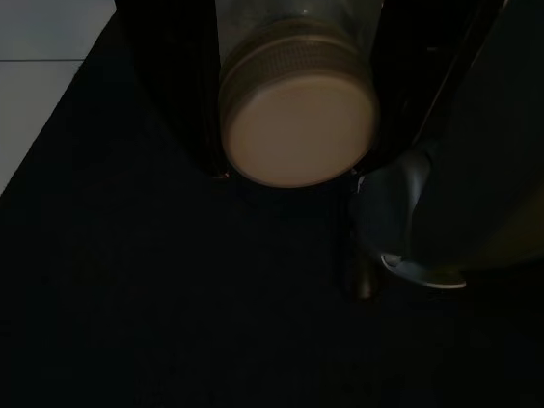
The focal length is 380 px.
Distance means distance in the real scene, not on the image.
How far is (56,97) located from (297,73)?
68.2 cm

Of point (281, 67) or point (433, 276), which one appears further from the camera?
point (433, 276)

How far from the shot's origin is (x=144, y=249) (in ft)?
1.956

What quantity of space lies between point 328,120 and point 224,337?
534 mm

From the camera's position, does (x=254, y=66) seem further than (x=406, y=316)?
No

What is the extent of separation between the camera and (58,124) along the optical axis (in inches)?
26.44

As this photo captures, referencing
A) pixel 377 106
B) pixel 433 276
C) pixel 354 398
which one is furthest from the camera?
pixel 354 398

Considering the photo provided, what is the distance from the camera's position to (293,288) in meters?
0.576

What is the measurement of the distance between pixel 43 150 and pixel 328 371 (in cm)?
60.0

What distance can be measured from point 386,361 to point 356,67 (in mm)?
559

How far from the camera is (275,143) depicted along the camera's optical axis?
86mm

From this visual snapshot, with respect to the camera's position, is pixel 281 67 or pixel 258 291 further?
pixel 258 291

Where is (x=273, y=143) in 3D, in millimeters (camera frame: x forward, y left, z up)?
(86, 0, 13)

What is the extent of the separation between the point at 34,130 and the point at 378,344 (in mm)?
639

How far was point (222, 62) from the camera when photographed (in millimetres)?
84

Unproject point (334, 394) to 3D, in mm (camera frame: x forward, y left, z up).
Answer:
(539, -89, -273)

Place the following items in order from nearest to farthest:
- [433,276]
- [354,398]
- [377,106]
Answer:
[377,106] → [433,276] → [354,398]

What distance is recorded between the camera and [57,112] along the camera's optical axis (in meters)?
0.676

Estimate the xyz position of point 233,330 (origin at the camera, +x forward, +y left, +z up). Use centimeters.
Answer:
(56.4, 5.7, -18.9)

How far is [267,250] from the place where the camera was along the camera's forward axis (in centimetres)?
58.9

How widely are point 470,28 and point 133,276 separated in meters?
0.592

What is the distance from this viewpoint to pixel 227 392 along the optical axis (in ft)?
1.787

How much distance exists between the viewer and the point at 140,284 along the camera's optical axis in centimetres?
58.4
